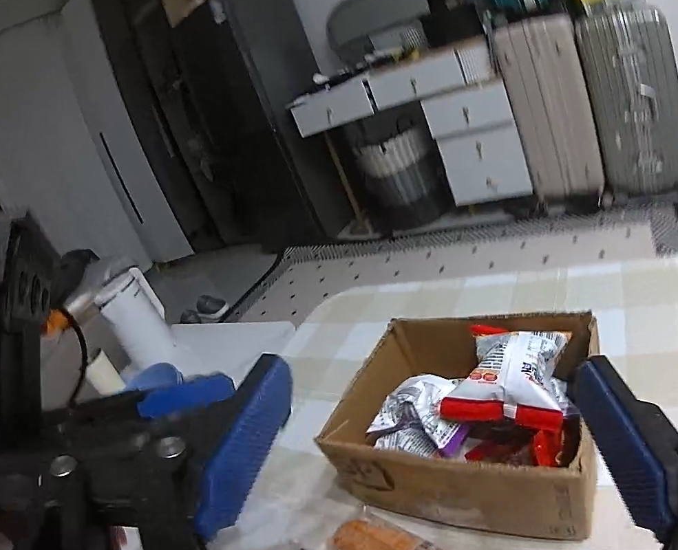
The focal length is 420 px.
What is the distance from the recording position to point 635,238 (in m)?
1.18

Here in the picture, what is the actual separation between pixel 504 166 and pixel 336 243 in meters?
1.01

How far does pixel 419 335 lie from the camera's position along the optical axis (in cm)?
41.2

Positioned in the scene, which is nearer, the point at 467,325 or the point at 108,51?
the point at 467,325

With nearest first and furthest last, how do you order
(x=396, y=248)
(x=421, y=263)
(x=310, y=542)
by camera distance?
(x=310, y=542), (x=421, y=263), (x=396, y=248)

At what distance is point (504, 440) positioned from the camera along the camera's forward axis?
29.7 centimetres

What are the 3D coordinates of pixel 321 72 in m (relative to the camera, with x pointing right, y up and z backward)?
(-0.142, 1.155, -2.258)

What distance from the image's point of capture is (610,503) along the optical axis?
0.24m

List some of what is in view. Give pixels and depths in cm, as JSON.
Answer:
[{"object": "chip bag", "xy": [511, 374], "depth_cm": 27.1}, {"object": "box", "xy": [462, 484], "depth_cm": 24.2}]

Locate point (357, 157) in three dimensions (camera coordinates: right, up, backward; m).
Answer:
(0.078, 0.552, -1.960)

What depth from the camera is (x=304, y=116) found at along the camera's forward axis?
6.232 ft

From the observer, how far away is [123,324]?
1.01 m

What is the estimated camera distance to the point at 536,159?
4.928 feet

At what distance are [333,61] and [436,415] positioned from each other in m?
2.32

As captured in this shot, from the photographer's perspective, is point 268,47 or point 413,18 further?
point 268,47

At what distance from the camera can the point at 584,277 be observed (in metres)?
0.49

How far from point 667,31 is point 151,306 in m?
1.87

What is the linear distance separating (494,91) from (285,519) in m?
1.56
